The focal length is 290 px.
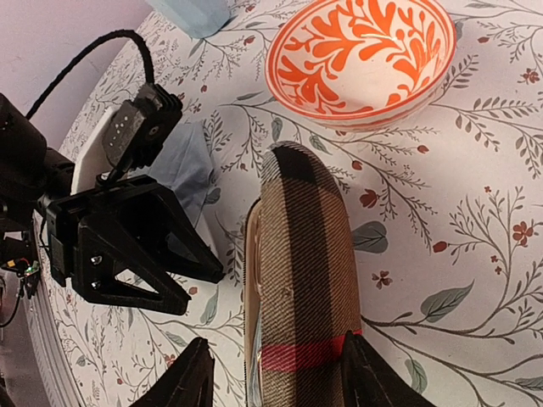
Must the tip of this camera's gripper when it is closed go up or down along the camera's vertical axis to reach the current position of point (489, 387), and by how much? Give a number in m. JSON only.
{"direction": "down", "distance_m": 0.046}

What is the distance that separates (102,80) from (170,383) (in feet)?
2.168

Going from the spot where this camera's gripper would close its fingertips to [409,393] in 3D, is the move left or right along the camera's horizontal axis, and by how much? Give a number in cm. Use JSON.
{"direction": "right", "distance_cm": 3.2}

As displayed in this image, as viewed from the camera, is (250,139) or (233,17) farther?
(233,17)

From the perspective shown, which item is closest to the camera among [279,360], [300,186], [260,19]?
[279,360]

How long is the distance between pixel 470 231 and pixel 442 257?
0.022 m

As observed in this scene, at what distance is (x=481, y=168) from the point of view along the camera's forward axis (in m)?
0.140

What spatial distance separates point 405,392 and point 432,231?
4.35 inches

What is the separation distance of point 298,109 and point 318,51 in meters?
0.079

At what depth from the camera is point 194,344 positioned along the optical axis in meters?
0.085

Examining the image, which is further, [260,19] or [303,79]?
[260,19]

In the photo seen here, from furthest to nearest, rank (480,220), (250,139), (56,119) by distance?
1. (56,119)
2. (250,139)
3. (480,220)

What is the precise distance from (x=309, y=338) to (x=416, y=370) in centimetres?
8.8

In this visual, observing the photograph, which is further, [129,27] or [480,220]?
[129,27]

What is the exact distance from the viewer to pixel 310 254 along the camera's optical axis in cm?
9.9

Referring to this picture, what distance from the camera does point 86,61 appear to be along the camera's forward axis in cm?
54.9

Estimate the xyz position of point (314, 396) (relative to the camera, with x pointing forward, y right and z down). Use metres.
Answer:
(0.082, 0.014, 0.066)

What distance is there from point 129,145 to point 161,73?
27.3cm

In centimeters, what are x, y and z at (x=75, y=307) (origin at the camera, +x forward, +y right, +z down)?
(30.5, -26.0, 14.0)

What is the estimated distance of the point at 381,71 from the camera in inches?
6.96

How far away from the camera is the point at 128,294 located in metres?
0.163

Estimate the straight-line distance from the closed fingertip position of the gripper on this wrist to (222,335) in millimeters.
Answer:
112

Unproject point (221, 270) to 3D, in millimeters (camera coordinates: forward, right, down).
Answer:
(200, -36, 49)

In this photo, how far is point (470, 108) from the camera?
15.1cm

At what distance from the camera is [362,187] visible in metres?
0.175

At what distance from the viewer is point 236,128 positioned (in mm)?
247

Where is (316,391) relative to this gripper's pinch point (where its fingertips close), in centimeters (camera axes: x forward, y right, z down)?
(-1.1, 1.3, 1.2)
